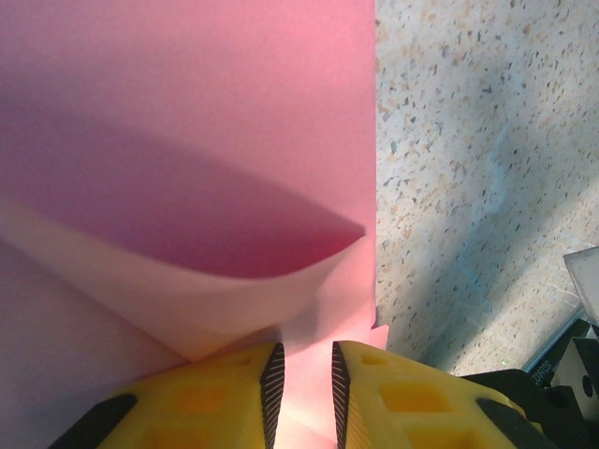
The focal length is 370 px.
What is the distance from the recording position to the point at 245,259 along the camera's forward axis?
75 mm

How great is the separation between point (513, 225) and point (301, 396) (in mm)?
118

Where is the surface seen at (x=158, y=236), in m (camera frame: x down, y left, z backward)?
(0.002, 0.024, -0.062)

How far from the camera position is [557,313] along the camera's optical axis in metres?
0.282

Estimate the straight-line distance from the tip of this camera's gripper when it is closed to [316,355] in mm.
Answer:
11

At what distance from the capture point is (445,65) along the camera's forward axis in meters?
0.092

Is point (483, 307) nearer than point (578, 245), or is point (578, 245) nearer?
point (483, 307)

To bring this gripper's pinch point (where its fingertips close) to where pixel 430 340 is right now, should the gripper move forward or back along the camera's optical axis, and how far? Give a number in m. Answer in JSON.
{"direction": "forward", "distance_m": 0.056}

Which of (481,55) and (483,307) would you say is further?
(483,307)

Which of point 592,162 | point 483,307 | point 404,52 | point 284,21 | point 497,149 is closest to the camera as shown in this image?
point 284,21

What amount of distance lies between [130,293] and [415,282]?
9.2 centimetres

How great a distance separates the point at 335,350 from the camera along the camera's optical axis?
8.9cm

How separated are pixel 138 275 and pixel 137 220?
1.0 centimetres

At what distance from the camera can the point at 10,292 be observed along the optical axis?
5.1 cm

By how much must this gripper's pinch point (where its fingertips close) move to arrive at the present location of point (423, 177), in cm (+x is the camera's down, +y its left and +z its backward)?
(-4.8, -3.4, -1.1)

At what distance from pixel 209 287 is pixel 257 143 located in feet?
0.097

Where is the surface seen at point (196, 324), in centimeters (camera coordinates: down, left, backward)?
(2.0, 2.1, -7.3)

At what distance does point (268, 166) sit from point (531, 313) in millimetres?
236

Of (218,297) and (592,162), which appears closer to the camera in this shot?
(218,297)

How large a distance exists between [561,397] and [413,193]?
0.293ft

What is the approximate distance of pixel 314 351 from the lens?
101 millimetres

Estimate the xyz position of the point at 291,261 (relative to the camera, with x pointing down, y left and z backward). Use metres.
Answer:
(0.008, 0.002, -0.083)

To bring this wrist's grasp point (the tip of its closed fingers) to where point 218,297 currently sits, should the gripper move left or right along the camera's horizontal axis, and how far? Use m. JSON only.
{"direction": "left", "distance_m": 0.018}

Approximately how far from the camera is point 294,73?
0.216 feet

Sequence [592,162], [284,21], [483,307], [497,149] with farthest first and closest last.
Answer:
1. [592,162]
2. [483,307]
3. [497,149]
4. [284,21]

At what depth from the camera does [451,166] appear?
0.111 metres

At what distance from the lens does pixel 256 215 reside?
0.072 metres
